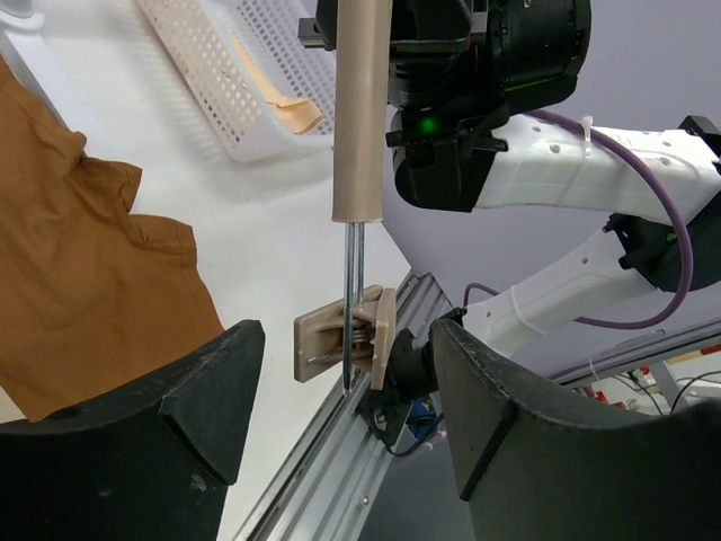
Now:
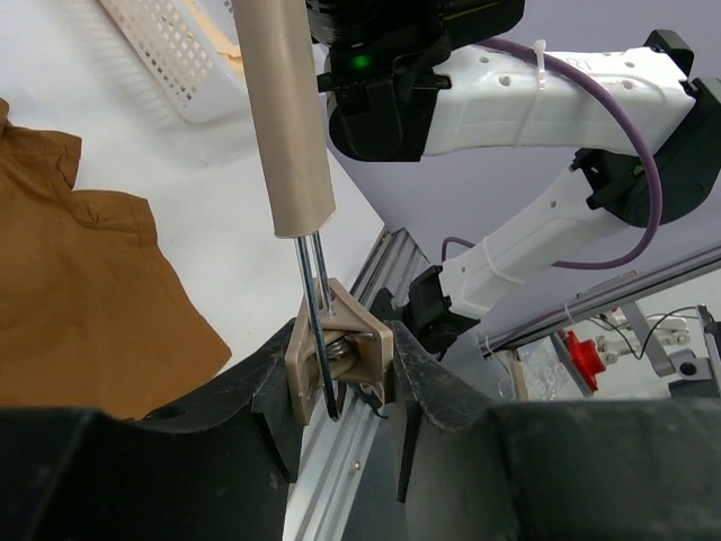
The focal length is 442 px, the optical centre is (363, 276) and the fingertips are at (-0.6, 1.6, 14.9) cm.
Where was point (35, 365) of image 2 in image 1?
[78, 364]
